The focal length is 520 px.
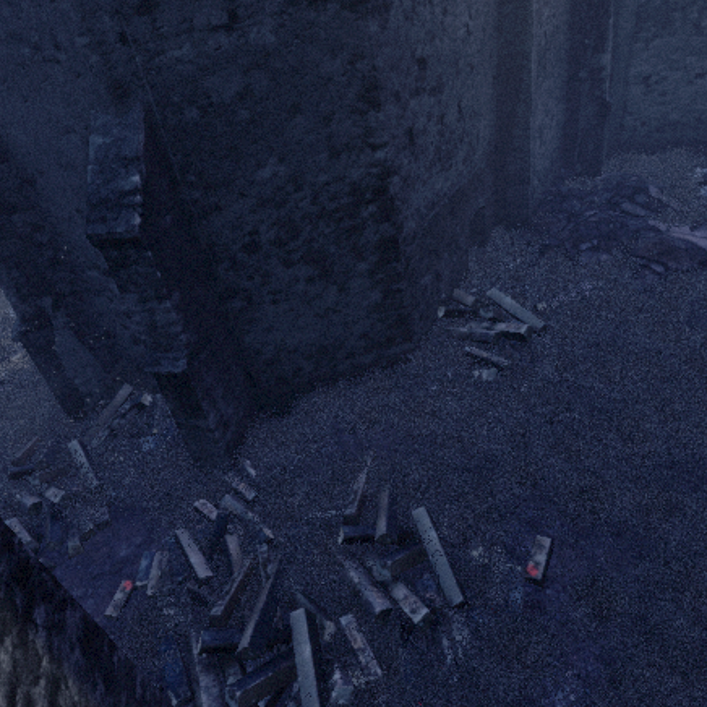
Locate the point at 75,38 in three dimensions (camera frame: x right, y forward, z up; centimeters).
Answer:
(-308, 609, 348)

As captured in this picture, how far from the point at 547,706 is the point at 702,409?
15.3 feet

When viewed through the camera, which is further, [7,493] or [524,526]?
[7,493]

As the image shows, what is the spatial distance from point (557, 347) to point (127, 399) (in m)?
7.95

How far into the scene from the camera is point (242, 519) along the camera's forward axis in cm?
705

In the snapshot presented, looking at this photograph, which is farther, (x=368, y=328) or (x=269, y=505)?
(x=368, y=328)

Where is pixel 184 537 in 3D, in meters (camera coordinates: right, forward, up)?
(-2.30, 7.03, -2.53)

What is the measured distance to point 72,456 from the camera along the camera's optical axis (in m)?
8.79

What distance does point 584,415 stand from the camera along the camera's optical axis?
7.53 m

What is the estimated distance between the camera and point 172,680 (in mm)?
5599

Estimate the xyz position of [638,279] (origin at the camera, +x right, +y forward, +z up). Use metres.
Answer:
(6.03, 10.86, 1.53)

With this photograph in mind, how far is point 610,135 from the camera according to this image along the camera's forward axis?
1691 cm

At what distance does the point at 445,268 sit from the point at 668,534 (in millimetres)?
6362

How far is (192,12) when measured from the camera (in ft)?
20.3

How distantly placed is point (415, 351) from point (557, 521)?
4.14 metres

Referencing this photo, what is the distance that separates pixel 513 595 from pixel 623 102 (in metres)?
16.3

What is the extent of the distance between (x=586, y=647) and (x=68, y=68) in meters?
8.72

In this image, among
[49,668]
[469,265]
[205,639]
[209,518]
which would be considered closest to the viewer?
[49,668]

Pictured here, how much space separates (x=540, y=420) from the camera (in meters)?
7.85

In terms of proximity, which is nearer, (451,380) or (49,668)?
(49,668)

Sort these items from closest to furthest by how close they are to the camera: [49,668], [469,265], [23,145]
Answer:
[49,668], [23,145], [469,265]

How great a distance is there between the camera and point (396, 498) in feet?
22.9

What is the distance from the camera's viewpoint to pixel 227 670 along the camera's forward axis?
547 centimetres
